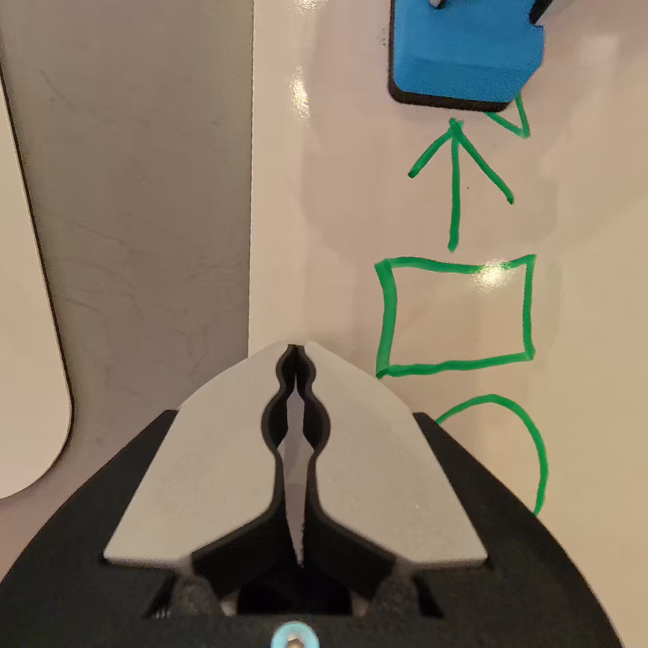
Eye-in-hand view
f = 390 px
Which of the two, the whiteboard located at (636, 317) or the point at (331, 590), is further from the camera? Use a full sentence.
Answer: Between the whiteboard located at (636, 317) and the point at (331, 590), the object deeper in the scene is the whiteboard located at (636, 317).
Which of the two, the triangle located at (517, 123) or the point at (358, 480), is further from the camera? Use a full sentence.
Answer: Between the triangle located at (517, 123) and the point at (358, 480), the object deeper in the scene is the triangle located at (517, 123).
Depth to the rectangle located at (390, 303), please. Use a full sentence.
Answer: From where the picture was taken, the rectangle located at (390, 303) is about 156 millimeters away.
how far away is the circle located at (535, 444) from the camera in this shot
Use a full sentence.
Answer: The scene depth at the circle located at (535, 444) is 155 millimeters.
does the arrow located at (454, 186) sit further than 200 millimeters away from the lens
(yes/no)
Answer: no
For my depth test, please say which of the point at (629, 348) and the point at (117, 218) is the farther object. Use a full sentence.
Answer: In terms of distance to the camera, between the point at (629, 348) and the point at (117, 218) the larger belongs to the point at (629, 348).
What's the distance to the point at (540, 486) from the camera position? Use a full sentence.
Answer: The photo places the point at (540, 486) at a depth of 152 millimeters.
